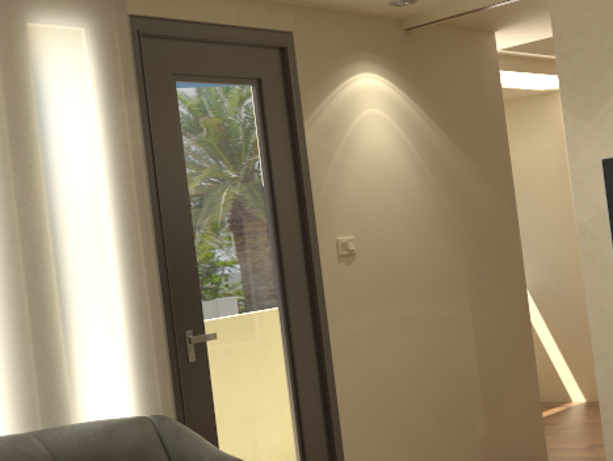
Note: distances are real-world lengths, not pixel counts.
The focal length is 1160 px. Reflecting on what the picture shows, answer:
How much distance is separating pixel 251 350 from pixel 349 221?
2.96 ft

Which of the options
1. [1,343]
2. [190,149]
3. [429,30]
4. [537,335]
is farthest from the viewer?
[537,335]

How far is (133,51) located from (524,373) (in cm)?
320

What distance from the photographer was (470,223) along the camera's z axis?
650 centimetres

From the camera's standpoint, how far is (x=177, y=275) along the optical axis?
16.0ft

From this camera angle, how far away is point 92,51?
4.63 metres

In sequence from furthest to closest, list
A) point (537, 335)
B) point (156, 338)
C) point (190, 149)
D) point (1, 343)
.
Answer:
point (537, 335), point (190, 149), point (156, 338), point (1, 343)

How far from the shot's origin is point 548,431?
8.05 metres

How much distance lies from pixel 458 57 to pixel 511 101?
9.94 feet

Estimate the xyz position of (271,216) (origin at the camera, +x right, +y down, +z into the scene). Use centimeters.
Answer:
(-16, -7, 537)

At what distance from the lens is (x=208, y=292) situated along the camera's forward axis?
5049mm

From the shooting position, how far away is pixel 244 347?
5.18 meters

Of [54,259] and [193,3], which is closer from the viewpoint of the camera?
[54,259]

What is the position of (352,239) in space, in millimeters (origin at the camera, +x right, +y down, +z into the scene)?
(227, 45, 5706)

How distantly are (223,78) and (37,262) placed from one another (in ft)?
4.44

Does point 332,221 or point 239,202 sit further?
point 332,221

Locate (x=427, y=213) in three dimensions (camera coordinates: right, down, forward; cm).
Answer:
(65, -9, 621)

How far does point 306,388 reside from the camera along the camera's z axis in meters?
5.40

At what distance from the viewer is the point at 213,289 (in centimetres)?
508

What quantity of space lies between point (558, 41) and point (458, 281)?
1.47m

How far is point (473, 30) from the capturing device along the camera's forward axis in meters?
6.74

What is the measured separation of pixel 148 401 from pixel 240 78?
1.56m

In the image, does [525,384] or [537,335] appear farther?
[537,335]
